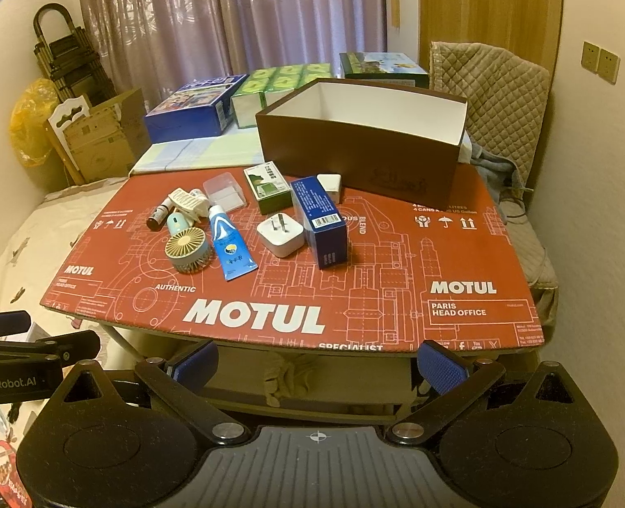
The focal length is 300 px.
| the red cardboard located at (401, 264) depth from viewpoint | 38.3 centimetres |
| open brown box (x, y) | (360, 149) |
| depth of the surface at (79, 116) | 120.0 centimetres |
